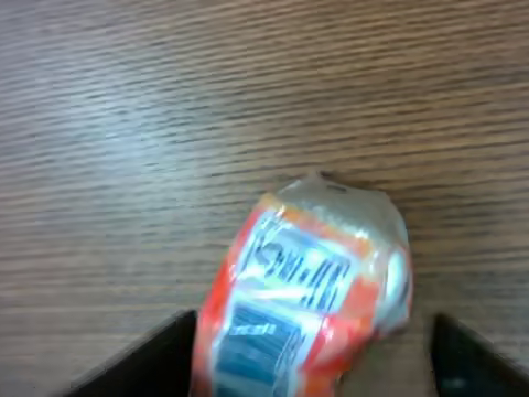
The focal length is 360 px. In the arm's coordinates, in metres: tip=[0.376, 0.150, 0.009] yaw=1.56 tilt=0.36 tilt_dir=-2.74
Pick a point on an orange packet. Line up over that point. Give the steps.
Orange packet: pixel (311, 282)
Going straight down, the gripper lands at: (322, 302)
Error right in the picture ≈ 0.005 m (measured parallel to the ground, though from here the point appears left of the landing spot)
Error up in the picture ≈ 0.024 m
Picture right, in the arm's axes = (cos(yaw), sin(yaw)) = (cos(1.56), sin(1.56)) = (0.011, 1.000)
Picture up, in the arm's axes = (-sin(yaw), cos(yaw)) = (-1.000, 0.011)
Move = error right × picture right + error up × picture up = 0.005 × (0.011, 1.000) + 0.024 × (-1.000, 0.011) = (-0.024, 0.005) m
New position = tip + move = (0.376, 0.150) + (-0.024, 0.005) = (0.352, 0.155) m
Length of the move = √((-0.024)² + 0.005²) = 0.025 m
Already lined up (within 0.02 m)? 0.025 ≥ 0.02, so no
